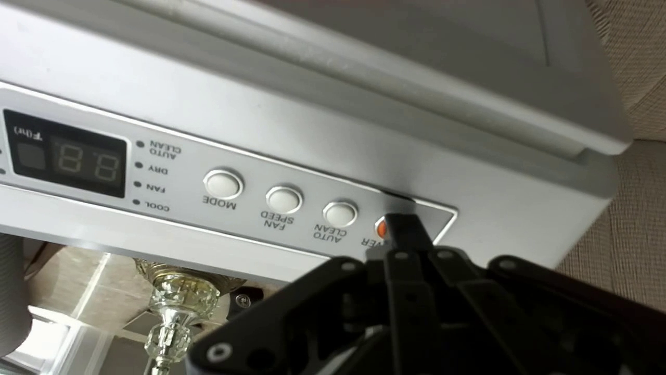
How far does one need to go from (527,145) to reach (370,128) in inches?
2.99

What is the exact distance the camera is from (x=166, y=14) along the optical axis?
0.129 meters

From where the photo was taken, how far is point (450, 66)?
146mm

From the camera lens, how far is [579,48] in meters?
0.188

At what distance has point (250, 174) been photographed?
0.501ft

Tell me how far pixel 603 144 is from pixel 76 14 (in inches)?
8.01

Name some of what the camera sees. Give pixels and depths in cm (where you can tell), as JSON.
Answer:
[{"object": "orange button", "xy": [381, 229]}, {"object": "dark display", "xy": [66, 153], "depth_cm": 14.4}, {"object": "MODE button", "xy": [223, 185], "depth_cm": 15.4}]

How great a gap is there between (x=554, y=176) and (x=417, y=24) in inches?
3.48

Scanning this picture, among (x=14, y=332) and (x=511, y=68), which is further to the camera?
(x=14, y=332)

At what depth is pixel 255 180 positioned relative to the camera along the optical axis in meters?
0.155

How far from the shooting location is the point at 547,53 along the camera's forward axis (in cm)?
17.8

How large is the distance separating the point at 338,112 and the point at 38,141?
11.0 centimetres

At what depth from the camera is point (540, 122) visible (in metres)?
0.155

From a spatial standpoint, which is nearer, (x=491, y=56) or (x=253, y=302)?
(x=491, y=56)

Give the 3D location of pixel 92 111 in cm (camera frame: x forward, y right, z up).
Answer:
(13.4, -8.5, 2.7)

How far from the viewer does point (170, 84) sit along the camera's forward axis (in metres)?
0.130

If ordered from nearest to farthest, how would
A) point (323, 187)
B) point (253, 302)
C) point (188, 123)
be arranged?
point (188, 123)
point (323, 187)
point (253, 302)

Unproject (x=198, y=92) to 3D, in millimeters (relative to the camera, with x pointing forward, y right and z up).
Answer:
(132, -47, 34)
